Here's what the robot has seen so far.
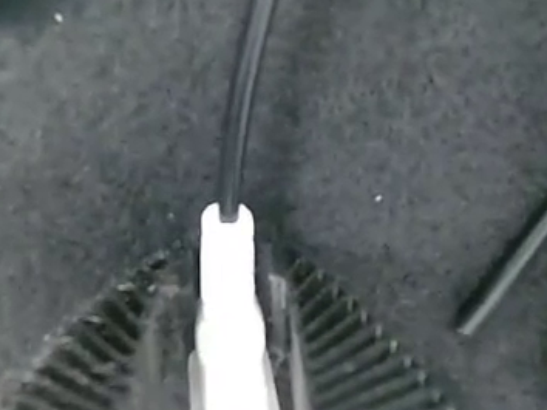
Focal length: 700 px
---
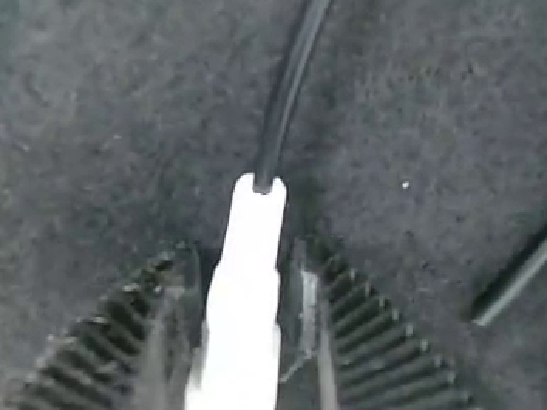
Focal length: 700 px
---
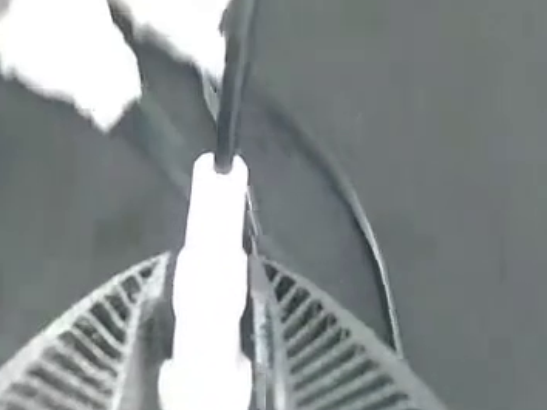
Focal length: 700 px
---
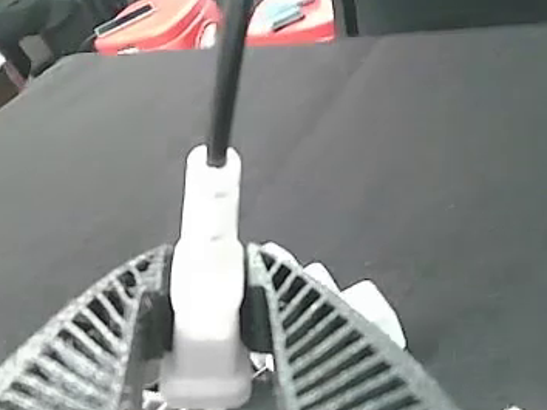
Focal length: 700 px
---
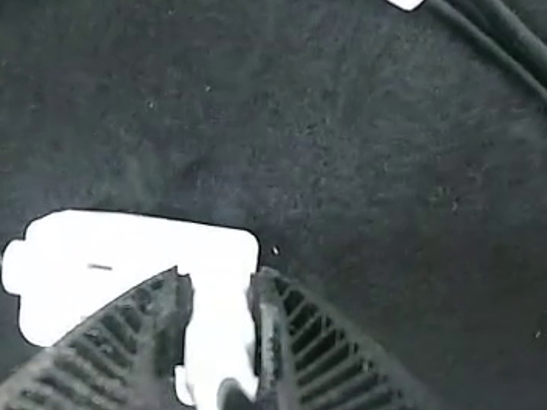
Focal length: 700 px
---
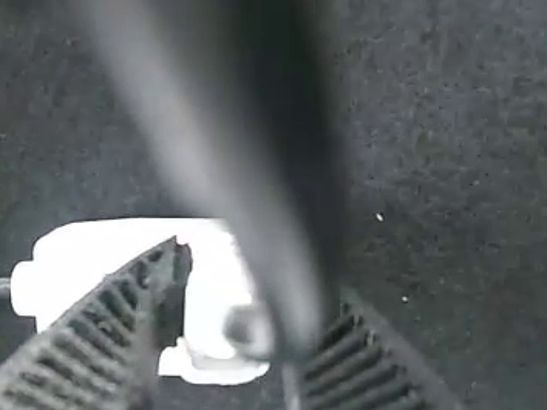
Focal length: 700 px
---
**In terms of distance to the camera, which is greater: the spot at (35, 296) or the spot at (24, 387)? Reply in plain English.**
In this photo, of the spot at (35, 296) and the spot at (24, 387), the more distant one is the spot at (35, 296).

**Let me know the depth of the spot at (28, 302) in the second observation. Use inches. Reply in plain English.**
The spot at (28, 302) in the second observation has a depth from the camera of 4.8 in.

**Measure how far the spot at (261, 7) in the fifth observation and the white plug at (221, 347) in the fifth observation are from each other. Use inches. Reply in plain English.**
Measured point to point, the spot at (261, 7) in the fifth observation and the white plug at (221, 347) in the fifth observation are 3.0 in apart.

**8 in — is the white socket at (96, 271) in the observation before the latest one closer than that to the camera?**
Yes

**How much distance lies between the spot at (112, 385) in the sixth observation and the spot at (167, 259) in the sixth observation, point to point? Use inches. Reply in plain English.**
distance from the spot at (112, 385) in the sixth observation to the spot at (167, 259) in the sixth observation is roughly 1.2 in

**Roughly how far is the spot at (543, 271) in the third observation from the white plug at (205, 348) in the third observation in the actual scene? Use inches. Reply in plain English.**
The estimated distance from the white plug at (205, 348) in the third observation to the spot at (543, 271) in the third observation is 7.3 in.

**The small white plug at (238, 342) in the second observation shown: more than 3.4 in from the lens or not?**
Yes

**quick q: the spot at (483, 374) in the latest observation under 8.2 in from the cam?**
Yes

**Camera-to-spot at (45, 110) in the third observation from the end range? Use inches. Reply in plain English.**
The depth at the spot at (45, 110) in the third observation from the end is 29.3 in.

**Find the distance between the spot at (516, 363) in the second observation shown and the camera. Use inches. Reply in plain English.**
The spot at (516, 363) in the second observation shown lies at roughly 5.3 in from the camera.

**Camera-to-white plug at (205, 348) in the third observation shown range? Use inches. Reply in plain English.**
The z-distance from the camera to the white plug at (205, 348) in the third observation shown is 4.5 in.

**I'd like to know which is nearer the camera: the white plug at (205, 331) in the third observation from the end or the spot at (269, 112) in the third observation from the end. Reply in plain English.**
From the camera's viewpoint, the closer of the white plug at (205, 331) in the third observation from the end and the spot at (269, 112) in the third observation from the end is the white plug at (205, 331) in the third observation from the end.

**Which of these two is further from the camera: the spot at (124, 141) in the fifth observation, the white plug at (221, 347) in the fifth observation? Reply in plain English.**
Of the two, the spot at (124, 141) in the fifth observation and the white plug at (221, 347) in the fifth observation, the farther is the spot at (124, 141) in the fifth observation.

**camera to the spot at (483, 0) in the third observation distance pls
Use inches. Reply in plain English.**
From the lens, the spot at (483, 0) in the third observation is about 11.5 in away.

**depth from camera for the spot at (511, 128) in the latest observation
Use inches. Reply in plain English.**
The spot at (511, 128) in the latest observation is at a depth of 5.3 in.

